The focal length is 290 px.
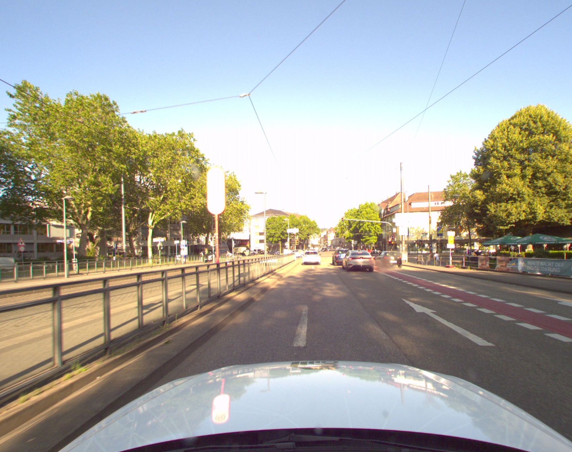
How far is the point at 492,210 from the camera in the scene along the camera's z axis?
3308 centimetres

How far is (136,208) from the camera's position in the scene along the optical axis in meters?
50.5

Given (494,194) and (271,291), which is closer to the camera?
(271,291)

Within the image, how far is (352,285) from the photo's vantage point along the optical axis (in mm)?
12305

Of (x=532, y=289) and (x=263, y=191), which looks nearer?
(x=532, y=289)

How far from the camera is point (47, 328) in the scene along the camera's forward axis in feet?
16.9

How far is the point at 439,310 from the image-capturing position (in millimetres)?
6964

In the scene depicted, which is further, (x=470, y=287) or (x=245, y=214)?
(x=245, y=214)

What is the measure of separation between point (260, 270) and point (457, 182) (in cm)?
5417

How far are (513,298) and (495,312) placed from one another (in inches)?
112

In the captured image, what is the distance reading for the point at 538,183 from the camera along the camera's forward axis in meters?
31.2

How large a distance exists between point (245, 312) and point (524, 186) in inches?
1487

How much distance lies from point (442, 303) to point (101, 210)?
45631 millimetres

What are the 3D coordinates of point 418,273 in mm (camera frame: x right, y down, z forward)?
(8391, 2967, 17657)

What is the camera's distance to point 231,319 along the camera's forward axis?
6485 mm

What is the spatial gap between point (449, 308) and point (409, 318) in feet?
5.70

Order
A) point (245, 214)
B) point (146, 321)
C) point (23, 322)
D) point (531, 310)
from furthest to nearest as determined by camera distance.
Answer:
point (245, 214)
point (23, 322)
point (531, 310)
point (146, 321)

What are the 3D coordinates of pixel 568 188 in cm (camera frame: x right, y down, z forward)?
(3326, -438, 3230)

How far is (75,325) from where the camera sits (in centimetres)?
534

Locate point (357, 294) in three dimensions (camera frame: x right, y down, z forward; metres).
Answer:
(2.46, 2.33, 9.77)

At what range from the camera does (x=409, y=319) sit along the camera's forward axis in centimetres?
615

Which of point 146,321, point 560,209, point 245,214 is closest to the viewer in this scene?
point 146,321

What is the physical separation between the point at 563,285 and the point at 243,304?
39.2 feet
